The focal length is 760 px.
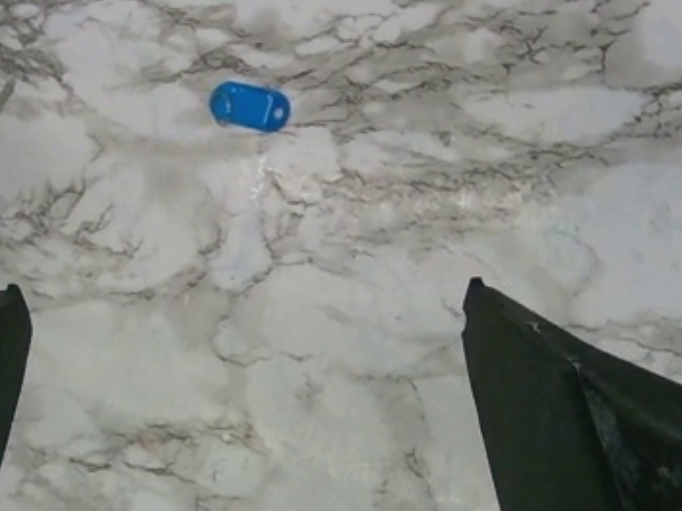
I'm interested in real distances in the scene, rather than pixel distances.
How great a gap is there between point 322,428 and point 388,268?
0.085 metres

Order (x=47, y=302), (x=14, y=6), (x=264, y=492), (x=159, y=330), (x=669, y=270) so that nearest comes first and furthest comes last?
1. (x=669, y=270)
2. (x=264, y=492)
3. (x=159, y=330)
4. (x=47, y=302)
5. (x=14, y=6)

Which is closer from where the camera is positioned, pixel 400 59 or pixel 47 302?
pixel 400 59

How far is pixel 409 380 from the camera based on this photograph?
363 millimetres

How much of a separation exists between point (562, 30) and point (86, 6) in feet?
0.944

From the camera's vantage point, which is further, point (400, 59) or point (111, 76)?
point (111, 76)

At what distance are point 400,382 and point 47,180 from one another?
254 mm

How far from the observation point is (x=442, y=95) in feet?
1.196

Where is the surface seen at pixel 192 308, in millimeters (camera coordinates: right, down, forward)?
(-81, 29, 413)

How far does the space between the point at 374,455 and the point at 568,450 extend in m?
0.274

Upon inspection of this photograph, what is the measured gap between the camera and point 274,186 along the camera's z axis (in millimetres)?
397

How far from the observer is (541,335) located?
119mm

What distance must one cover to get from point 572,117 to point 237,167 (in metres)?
0.171

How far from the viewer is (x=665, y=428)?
0.275 ft

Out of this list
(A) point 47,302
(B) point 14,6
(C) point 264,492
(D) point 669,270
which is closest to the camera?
(D) point 669,270

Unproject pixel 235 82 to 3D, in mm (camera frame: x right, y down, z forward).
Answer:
(-58, -95, 409)

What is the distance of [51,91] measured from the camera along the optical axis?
0.464m

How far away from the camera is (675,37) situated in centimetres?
32.7

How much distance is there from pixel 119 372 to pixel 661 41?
0.322 meters

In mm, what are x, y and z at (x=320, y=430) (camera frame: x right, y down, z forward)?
(-11, 86, 379)

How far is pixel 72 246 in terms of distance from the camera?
1.473ft

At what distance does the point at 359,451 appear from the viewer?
370 mm
